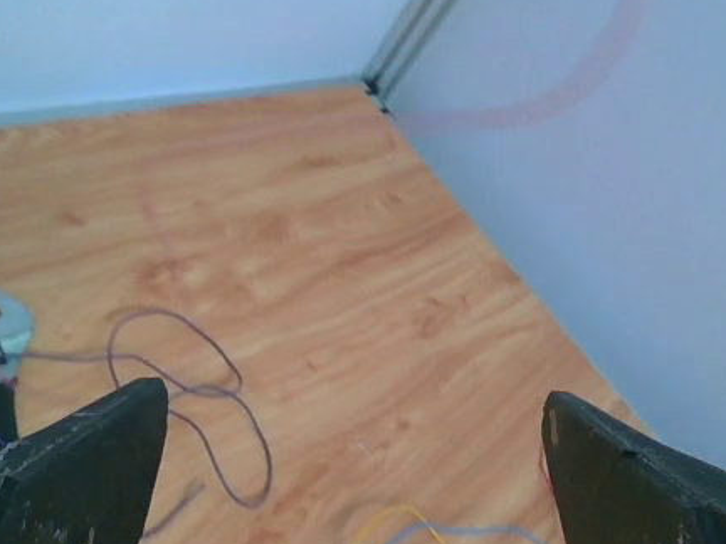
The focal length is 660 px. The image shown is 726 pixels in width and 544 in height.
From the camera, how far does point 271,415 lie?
43.8 cm

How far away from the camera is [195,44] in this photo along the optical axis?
577mm

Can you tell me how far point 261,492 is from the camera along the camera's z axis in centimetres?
40.0

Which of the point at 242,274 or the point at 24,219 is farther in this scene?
the point at 242,274

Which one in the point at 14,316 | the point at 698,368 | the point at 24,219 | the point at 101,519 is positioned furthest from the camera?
the point at 698,368

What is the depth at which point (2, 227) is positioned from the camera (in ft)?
1.380

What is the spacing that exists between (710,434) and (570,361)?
18.6cm

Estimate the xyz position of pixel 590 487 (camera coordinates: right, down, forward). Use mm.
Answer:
(41, 39, 117)

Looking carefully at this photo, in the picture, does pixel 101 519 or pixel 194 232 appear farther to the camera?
pixel 194 232

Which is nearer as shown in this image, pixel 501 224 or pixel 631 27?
pixel 631 27

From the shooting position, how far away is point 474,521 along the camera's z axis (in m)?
0.473

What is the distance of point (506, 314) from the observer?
25.45 inches

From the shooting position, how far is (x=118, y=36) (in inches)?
20.18

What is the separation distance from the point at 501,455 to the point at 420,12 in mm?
499

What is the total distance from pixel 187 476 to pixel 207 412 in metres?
0.046

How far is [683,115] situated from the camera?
0.630m

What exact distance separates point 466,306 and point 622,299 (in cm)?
20.4

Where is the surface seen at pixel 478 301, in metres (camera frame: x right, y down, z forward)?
(0.111, 0.029, 0.637)

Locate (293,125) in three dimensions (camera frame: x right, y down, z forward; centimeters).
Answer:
(-6.8, -14.3, 65.1)

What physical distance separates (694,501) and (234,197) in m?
0.498

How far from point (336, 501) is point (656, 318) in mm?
436

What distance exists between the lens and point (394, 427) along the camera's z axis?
0.488m

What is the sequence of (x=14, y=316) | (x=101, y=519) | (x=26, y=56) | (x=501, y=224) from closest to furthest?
(x=101, y=519) → (x=14, y=316) → (x=26, y=56) → (x=501, y=224)
